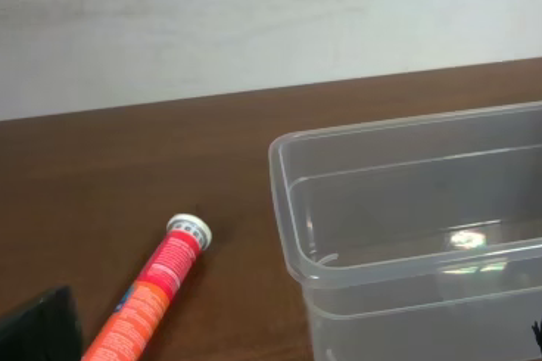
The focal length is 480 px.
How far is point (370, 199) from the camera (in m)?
0.345
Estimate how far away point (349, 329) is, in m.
0.231
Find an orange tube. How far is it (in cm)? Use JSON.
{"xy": [115, 351], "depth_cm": 26.4}
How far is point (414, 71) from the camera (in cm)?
66.4
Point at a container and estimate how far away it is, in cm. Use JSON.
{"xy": [426, 257], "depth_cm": 21.3}
